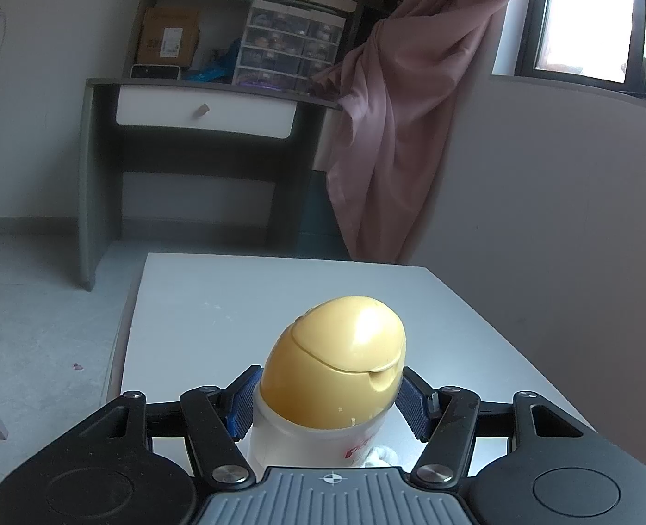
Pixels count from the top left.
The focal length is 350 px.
[INFO] camera distance the surface at (189, 143) minus the yellow-capped bottle @ (334, 386): 1288 mm
[INFO] farther one between the surface at (386, 314) and the surface at (627, 351): the surface at (627, 351)
[INFO] real distance the yellow-capped bottle @ (334, 386) to the surface at (204, 50): 1516 mm
[INFO] distance between the surface at (569, 72) and the surface at (386, 314): 1096 mm
[INFO] the surface at (195, 175) depth: 1459 mm
[INFO] the surface at (569, 72) camera depth: 722 mm
[INFO] the surface at (204, 50) z distance from camera: 1194 mm
[INFO] the surface at (546, 197) depth from viewpoint: 729 mm
